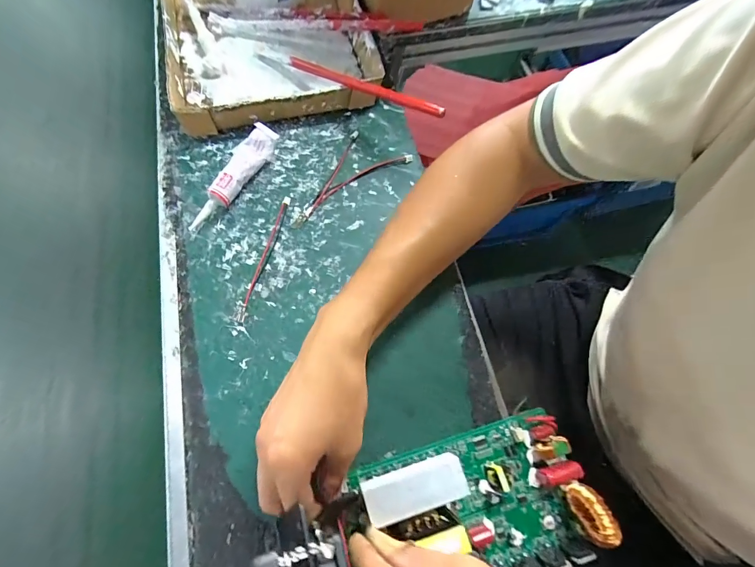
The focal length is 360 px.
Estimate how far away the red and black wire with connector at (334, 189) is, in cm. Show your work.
Edge pixels: (293, 222), (412, 155)
Physical size ≈ 14.8 cm
Size in pixels = √((412 - 293)² + (222 - 155)²) = 137 px
Depth = focal length · physical size / size in pixels = 360 · 14.8 / 137 = 38.9 cm
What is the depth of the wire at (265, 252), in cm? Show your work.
Edge pixels: (289, 196), (239, 322)
Physical size ≈ 13.4 cm
Size in pixels = √((289 - 239)² + (322 - 196)²) = 136 px
Depth = focal length · physical size / size in pixels = 360 · 13.4 / 136 = 35.5 cm
